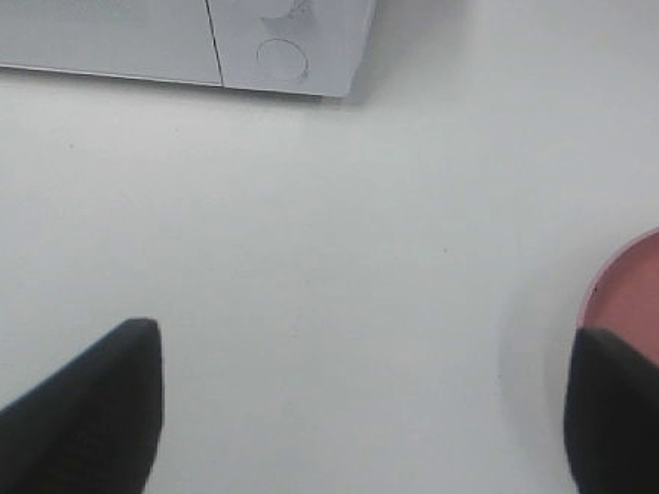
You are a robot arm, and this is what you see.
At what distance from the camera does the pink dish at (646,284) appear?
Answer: It's roughly 0.394 metres from the lens.
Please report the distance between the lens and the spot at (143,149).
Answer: That's 0.491 metres.
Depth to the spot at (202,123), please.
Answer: 0.503 metres from the camera.
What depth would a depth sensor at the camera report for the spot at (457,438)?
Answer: About 0.359 metres from the camera.
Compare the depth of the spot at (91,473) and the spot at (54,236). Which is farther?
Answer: The spot at (54,236), I'd say.
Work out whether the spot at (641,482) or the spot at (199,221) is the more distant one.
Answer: Farther: the spot at (199,221)
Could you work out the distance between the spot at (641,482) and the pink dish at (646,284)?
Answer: Straight line: 0.311 metres.
